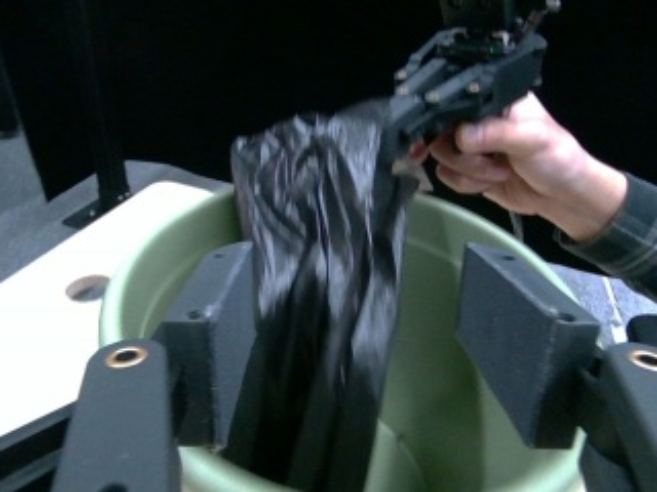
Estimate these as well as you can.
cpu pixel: not visible
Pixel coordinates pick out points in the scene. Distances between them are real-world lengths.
the spot at pixel (567, 372) to the spot at pixel (600, 304) straight line: 176 centimetres
bag position in the image: (325, 267)
measured depth of the spot at pixel (434, 296): 29 centimetres
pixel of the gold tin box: not in the image
